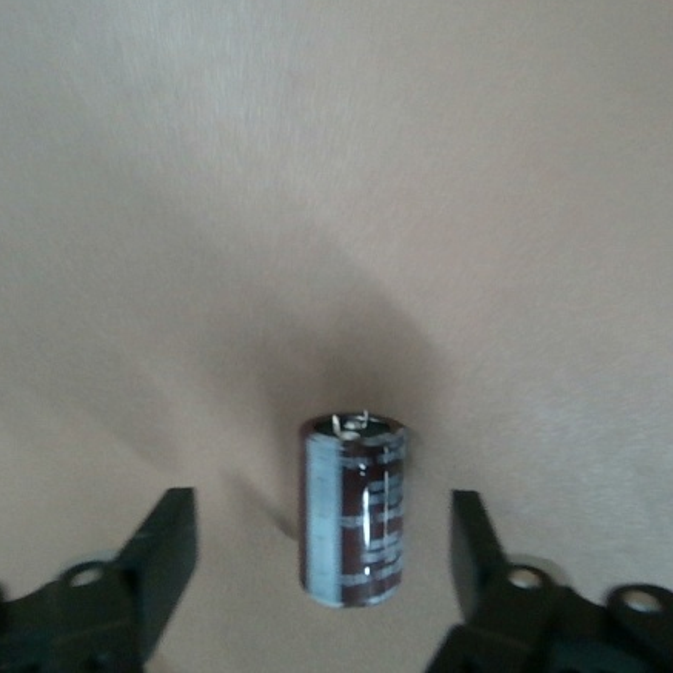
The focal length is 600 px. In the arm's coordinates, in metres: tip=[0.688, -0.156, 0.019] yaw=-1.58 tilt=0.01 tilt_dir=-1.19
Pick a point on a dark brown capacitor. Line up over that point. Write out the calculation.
Dark brown capacitor: pixel (351, 461)
Spot straight below the gripper: (321, 535)
Gap right in the image: about 0.009 m
Gap up in the image: about 0.022 m
Image right, in the arm's axes = (cos(yaw), sin(yaw)) = (cos(-1.58), sin(-1.58)) = (-0.009, -1.000)
Image up, in the arm's axes = (-sin(yaw), cos(yaw)) = (1.000, -0.009)
Move = gap right * image right + gap up * image up = 0.009 * (-0.009, -1.000) + 0.022 * (1.000, -0.009) = (0.022, -0.009) m
Goal = tip + move = (0.688, -0.156) + (0.022, -0.009) = (0.710, -0.165) m
Length of the move = sqrt(0.022^2 + (-0.009)^2) = 0.024 m
Already lined up (within 0.02 m)? 0.024 >= 0.02, so no
